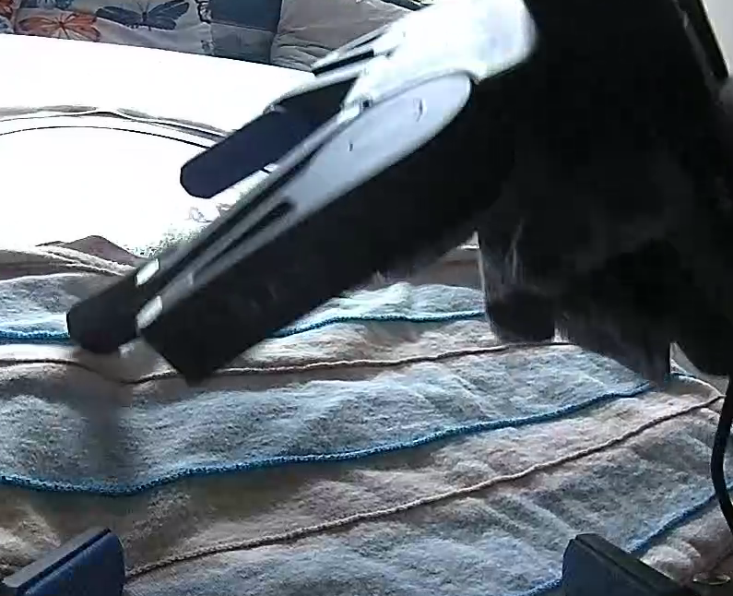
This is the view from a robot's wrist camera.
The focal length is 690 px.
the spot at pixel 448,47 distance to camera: 15 cm
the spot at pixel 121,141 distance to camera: 39 cm
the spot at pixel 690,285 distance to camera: 16 cm
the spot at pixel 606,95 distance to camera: 12 cm
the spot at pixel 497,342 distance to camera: 30 cm
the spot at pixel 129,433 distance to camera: 17 cm
